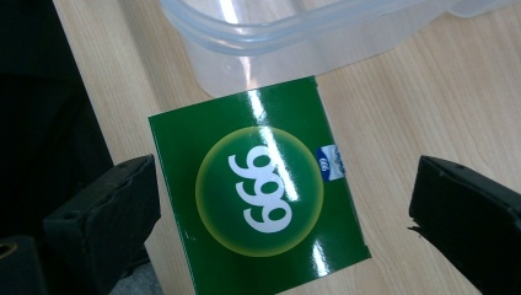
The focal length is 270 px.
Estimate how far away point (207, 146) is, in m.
0.113
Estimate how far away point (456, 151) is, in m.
0.213
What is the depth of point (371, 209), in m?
0.199
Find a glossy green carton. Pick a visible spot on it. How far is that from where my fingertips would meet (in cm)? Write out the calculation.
Where the fingertips would meet: pixel (281, 162), depth ≈ 11.2 cm
Glossy green carton: pixel (268, 225), depth ≈ 11.3 cm
Ahead = object depth - fingertip depth = 11.3 - 11.2 = 0.1 cm
Right of the fingertips ≈ -0.5 cm
Down from the fingertips ≈ 2.6 cm
Distance = √(ahead² + right² + down²) = √(0.1² + (-0.5)² + 2.6²) = 2.6 cm
